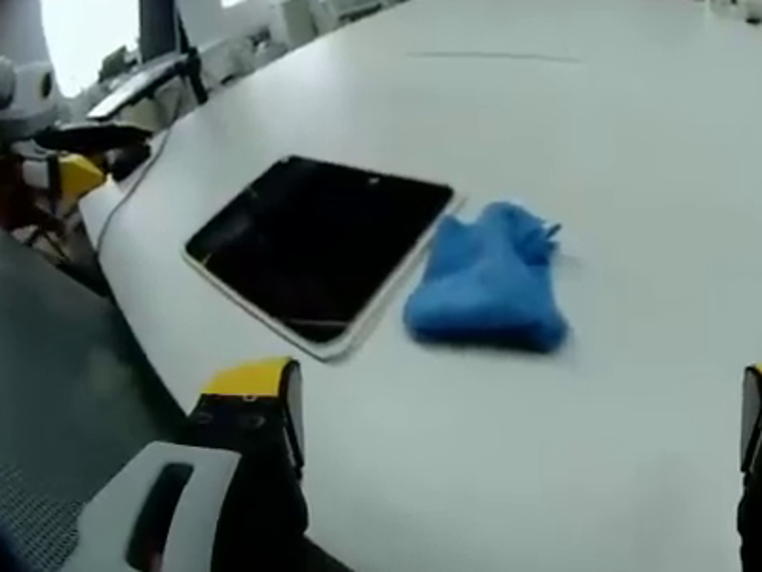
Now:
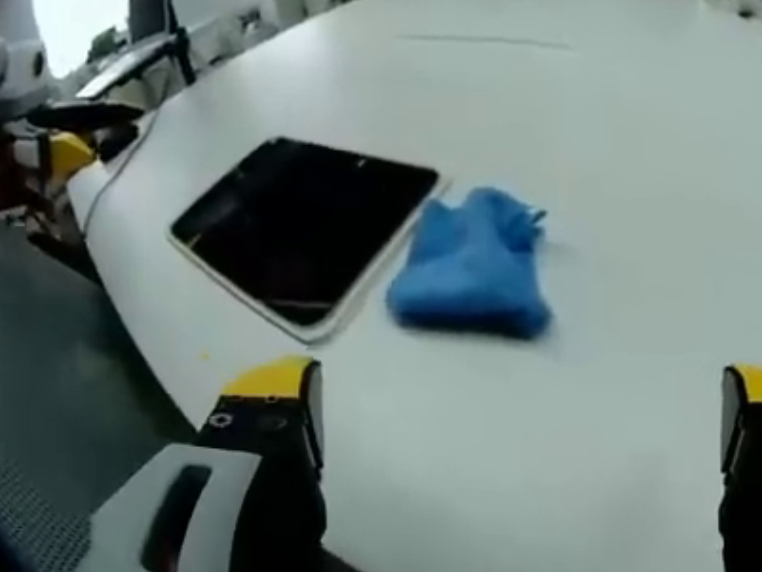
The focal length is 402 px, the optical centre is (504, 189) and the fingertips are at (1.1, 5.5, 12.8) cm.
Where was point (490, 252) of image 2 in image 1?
[506, 267]
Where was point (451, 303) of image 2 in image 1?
[467, 317]
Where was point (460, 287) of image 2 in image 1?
[476, 302]
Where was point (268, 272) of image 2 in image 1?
[283, 291]
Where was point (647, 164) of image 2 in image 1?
[658, 174]
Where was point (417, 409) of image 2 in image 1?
[433, 424]
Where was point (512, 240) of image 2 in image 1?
[527, 254]
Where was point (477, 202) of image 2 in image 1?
[493, 217]
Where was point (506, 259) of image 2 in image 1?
[522, 273]
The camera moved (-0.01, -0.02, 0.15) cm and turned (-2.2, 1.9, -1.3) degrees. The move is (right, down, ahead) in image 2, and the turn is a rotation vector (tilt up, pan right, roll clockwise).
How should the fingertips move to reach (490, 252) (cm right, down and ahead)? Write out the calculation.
Same point in image 1: (506, 267)
Lens distortion: small
Without the rotation = (506, 267) rotated by (2.2, -1.9, 1.3) degrees = (491, 251)
Parallax in x = 491 − 490 = 1 px, too small to triangulate
Depth ≈ 21.1 cm
Right of the camera = (x − centre x) × depth / focal length = (490 − 504) × 21.1 / 402 = -0.7 cm
Down from the camera = (y − centre y) × depth / focal length = (252 − 189) × 21.1 / 402 = 3.3 cm
From the fingertips = (right, down, depth) − fingertips = (-0.7, 3.3, 21.1) − (1.1, 5.5, 12.8) = (-1.8, -2.2, 8.3) cm
Between the fingers? no
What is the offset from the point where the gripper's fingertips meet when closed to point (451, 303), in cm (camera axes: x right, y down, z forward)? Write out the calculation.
Same point in image 1: (467, 317)
Lens distortion: small
Without the rotation = (467, 317) rotated by (2.2, -1.9, 1.3) degrees = (451, 300)
Parallax in y = 300 − 303 = -3 px, too small to triangulate
Depth ≈ 19.1 cm
Right of the camera ≈ -2.6 cm
Down from the camera ≈ 5.6 cm
From the fingertips = (right, down, depth) − fingertips = (-2.6, 5.6, 19.1) − (1.1, 5.5, 12.8) = (-3.7, 0.1, 6.3) cm
Between the fingers? no
